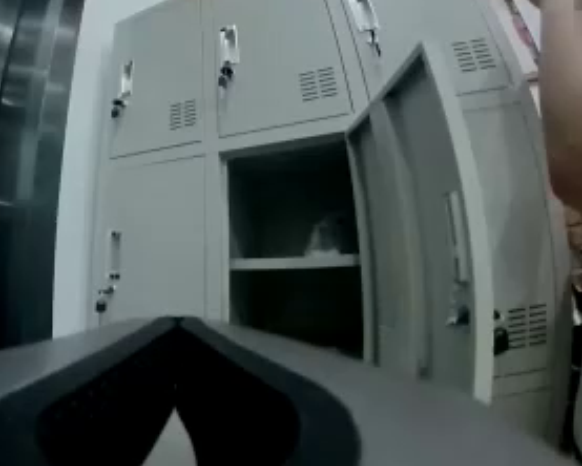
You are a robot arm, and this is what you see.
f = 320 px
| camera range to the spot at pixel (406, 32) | 20.8 inches |
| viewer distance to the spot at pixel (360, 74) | 21.4 inches |
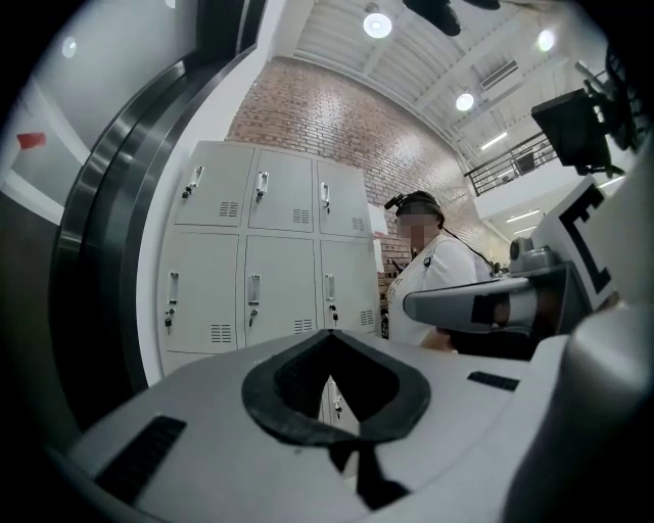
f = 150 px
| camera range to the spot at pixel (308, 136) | 48.9 inches |
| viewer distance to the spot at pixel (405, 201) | 26.2 inches |
